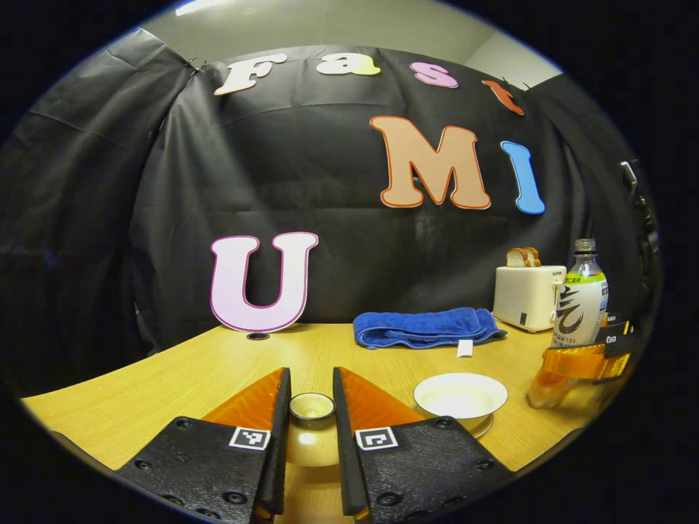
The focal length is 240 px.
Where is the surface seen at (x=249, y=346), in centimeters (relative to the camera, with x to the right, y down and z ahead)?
(-20.6, 20.5, 42.8)

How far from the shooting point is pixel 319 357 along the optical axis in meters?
0.394

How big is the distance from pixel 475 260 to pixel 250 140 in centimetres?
83.1

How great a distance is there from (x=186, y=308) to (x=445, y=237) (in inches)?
31.66

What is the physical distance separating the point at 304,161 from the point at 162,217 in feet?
1.563

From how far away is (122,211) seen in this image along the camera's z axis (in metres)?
0.434

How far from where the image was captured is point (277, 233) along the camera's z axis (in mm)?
645

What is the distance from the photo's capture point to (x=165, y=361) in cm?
27.1

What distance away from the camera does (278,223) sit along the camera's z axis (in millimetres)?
642

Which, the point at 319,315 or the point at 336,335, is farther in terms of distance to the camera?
the point at 319,315

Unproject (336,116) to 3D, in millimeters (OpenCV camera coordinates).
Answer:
(-21, -515, 598)

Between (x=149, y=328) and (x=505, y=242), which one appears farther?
(x=505, y=242)

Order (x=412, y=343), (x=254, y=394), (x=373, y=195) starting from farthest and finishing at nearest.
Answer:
1. (x=373, y=195)
2. (x=412, y=343)
3. (x=254, y=394)

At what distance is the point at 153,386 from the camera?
0.182 m

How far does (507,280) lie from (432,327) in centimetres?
29.9

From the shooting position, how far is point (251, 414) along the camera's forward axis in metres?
0.075

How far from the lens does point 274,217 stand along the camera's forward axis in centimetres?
64.1

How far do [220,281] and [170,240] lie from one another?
21.6 centimetres

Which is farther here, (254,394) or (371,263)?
(371,263)

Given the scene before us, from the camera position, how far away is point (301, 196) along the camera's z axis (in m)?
0.633

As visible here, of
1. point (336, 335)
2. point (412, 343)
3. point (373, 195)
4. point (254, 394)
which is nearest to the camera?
point (254, 394)

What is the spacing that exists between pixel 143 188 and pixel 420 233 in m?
0.883

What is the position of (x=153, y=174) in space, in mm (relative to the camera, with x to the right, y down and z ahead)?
(-615, -336, 501)
